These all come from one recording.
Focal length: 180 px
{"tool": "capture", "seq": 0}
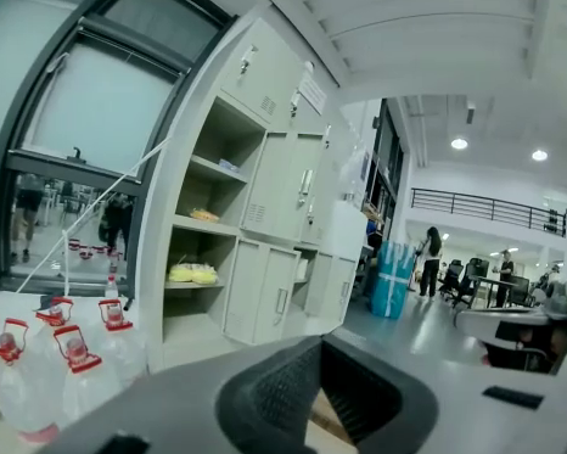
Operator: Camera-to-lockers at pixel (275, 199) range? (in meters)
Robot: 0.68 m
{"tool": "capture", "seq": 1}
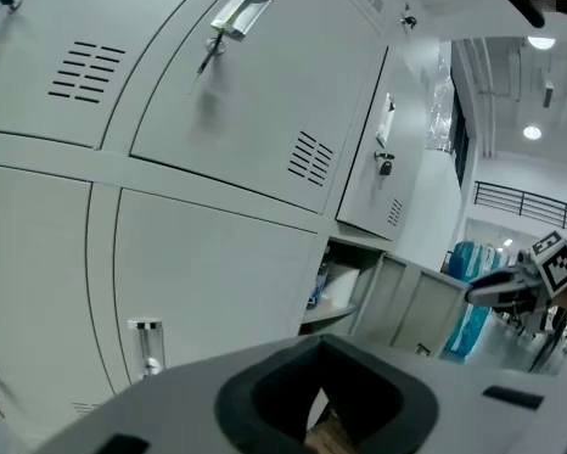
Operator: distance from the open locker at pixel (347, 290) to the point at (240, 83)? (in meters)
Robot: 0.53 m
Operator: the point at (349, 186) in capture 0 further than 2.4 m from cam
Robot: No
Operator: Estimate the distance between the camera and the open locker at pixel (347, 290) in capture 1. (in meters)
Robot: 0.50 m
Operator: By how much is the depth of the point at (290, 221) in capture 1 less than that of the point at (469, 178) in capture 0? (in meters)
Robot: 4.06 m
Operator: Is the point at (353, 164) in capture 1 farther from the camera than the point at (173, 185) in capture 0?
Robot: No
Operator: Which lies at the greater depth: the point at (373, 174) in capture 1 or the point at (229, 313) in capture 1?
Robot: The point at (373, 174) in capture 1
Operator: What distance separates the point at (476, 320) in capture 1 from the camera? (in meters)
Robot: 0.80 m
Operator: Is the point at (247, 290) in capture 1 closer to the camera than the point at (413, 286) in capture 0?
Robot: Yes
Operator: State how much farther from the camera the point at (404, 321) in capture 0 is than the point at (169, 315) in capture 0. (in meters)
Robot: 0.97 m
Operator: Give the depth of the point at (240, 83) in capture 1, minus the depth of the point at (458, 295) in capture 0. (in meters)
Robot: -2.55 m
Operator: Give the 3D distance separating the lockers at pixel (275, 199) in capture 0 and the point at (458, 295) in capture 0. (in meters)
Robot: 4.61 m
